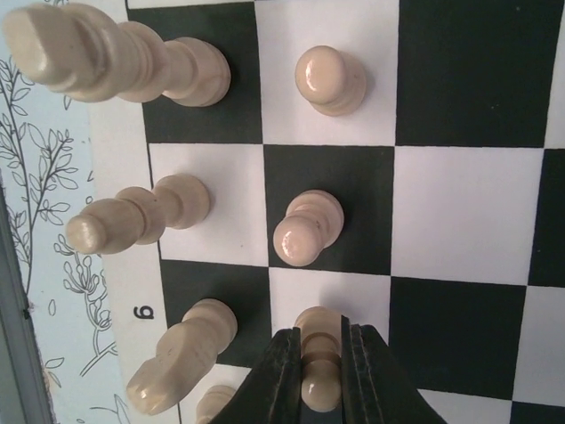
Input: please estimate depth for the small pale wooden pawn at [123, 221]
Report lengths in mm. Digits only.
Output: 84
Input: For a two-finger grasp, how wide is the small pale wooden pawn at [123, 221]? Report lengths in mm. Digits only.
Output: 14
